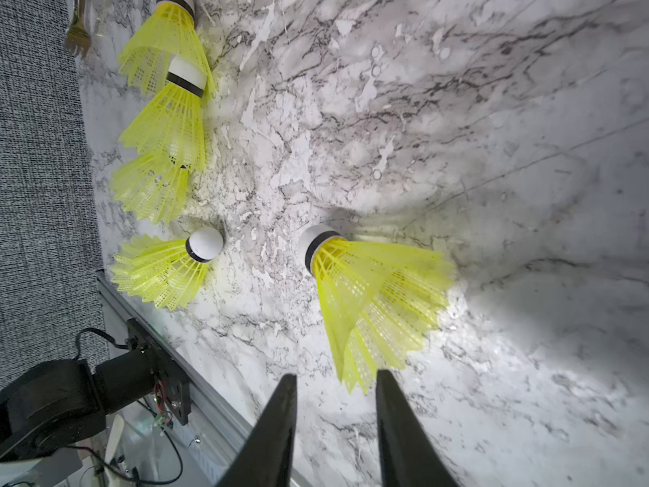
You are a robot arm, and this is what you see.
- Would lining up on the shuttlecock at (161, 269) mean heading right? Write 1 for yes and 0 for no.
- 0
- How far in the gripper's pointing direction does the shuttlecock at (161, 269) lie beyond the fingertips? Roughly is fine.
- Still 15 centimeters.
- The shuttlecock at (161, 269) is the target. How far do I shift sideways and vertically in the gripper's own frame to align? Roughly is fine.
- Move 16 centimeters left and 5 centimeters down.
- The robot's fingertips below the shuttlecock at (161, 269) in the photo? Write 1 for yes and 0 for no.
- 1.
